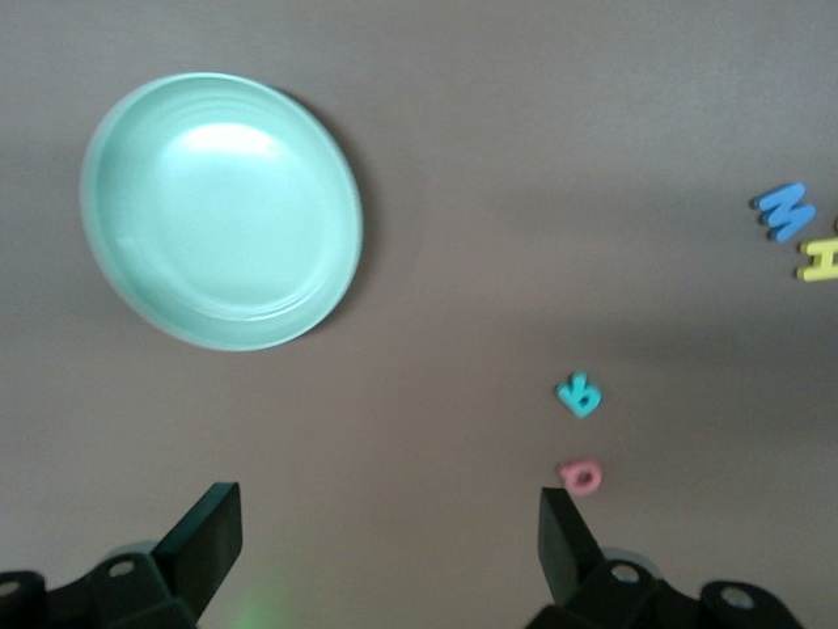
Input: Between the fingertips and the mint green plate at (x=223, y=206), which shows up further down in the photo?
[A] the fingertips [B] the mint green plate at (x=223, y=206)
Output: [A]
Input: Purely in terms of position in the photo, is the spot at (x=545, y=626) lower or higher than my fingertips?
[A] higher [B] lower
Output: [B]
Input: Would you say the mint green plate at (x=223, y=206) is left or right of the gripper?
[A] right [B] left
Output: [B]
